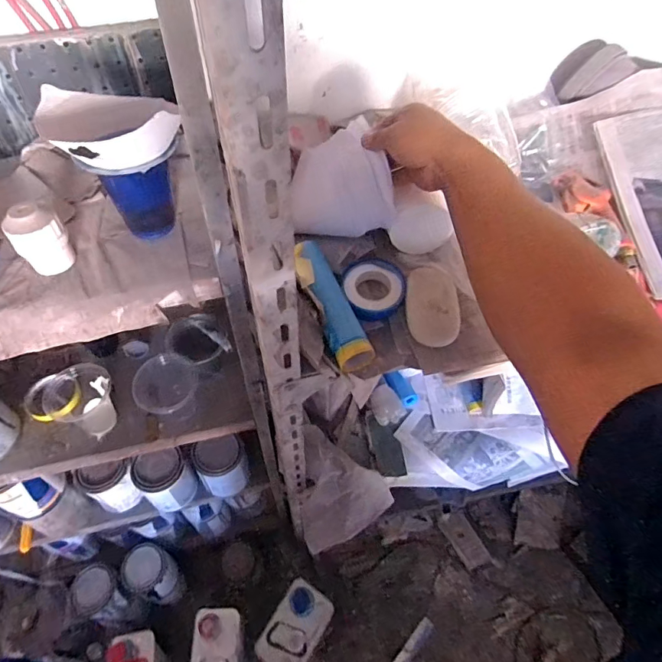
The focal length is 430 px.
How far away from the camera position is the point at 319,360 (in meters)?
0.444

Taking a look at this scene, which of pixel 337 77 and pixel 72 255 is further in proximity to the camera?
pixel 337 77

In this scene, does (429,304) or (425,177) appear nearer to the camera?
(425,177)

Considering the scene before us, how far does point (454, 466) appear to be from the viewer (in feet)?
2.950

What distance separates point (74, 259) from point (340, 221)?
291 millimetres

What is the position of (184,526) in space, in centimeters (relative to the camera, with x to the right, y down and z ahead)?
(-40.9, 53.8, 117.2)

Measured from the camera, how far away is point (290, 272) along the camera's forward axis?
0.319 m

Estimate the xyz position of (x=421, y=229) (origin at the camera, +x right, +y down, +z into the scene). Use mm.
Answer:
(107, -123, 524)

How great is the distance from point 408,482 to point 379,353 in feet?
1.675

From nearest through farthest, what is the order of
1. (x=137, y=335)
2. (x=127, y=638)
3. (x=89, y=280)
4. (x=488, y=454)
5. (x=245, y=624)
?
(x=89, y=280) → (x=137, y=335) → (x=488, y=454) → (x=127, y=638) → (x=245, y=624)

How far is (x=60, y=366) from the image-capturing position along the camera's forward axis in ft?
2.453

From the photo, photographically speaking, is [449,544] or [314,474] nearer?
[314,474]

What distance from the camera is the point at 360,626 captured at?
1.243 metres

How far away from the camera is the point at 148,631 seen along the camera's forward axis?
1.084m

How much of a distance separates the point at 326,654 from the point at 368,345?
1121 mm

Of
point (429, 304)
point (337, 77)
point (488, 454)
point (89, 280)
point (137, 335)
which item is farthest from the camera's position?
point (488, 454)

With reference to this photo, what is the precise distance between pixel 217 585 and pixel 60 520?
60.0cm

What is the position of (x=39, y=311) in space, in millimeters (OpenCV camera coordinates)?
(-274, -19, 379)

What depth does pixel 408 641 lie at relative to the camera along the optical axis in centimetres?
124.7

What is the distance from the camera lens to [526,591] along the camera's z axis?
1.323 metres

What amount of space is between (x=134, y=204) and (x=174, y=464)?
2.046 ft

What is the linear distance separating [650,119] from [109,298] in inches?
27.73

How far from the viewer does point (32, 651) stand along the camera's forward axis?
3.773ft
